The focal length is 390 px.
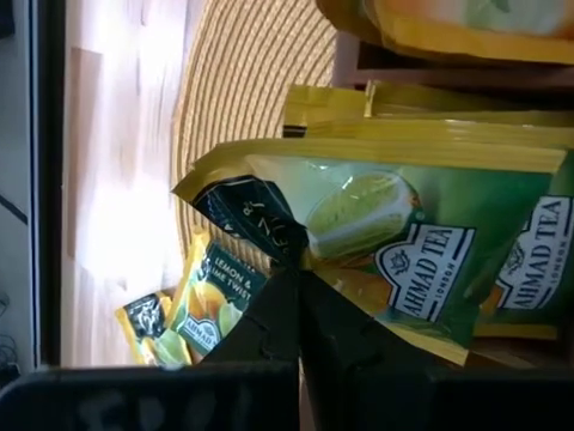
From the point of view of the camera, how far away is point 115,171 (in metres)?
0.267

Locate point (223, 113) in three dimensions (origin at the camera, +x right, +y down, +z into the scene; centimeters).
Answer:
(-3.4, -5.4, 20.3)

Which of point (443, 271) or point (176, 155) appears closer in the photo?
point (443, 271)

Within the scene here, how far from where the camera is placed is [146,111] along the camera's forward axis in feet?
0.783

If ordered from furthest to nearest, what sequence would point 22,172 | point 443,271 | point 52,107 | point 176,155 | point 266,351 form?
point 22,172 → point 52,107 → point 176,155 → point 443,271 → point 266,351

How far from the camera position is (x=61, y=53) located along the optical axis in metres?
0.279

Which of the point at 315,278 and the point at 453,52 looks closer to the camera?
the point at 453,52

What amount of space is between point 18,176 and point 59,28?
8.129ft

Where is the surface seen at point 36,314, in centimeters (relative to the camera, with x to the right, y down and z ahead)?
(-23.5, 9.2, 34.7)

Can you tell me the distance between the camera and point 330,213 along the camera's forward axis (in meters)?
0.094

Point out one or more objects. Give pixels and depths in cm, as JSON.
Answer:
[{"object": "yellow-green lemon tea sachet", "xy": [382, 234], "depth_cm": 9.4}]

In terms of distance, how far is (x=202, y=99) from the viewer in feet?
0.685

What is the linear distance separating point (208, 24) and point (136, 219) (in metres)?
0.135

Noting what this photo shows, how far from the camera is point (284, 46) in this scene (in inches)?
6.94

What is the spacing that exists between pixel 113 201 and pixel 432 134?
247 mm

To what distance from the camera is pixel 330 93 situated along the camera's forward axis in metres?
0.098

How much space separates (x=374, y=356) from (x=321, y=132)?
2.11 inches

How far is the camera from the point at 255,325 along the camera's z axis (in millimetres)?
72
